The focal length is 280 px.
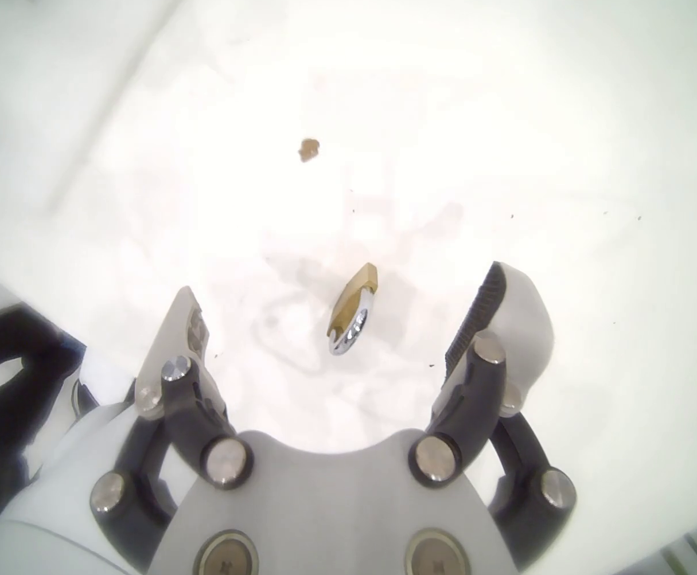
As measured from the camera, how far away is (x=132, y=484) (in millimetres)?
66

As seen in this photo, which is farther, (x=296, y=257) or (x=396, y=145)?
(x=296, y=257)

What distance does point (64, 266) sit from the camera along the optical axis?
0.202 metres

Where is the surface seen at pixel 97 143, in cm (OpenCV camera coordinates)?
(-16.6, -9.5, 16.5)

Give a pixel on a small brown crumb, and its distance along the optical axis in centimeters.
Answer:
[308,149], 16.0 centimeters

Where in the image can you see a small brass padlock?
(353, 312)

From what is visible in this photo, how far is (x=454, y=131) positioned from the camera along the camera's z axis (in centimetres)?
15.2

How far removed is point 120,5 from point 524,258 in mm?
288

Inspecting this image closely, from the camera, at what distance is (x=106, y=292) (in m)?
0.208

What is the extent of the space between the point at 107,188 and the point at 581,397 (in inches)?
14.93

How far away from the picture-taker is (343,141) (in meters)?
0.158

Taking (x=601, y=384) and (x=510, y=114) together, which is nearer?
(x=510, y=114)

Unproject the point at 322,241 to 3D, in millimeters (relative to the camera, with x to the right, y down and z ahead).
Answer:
(-17, -31, 181)

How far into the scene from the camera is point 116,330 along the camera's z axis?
0.222m

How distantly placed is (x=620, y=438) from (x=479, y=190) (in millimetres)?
246

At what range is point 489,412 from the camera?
7.1cm

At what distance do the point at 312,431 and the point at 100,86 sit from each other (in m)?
0.294

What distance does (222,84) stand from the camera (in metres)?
0.149

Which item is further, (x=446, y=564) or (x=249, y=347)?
(x=249, y=347)
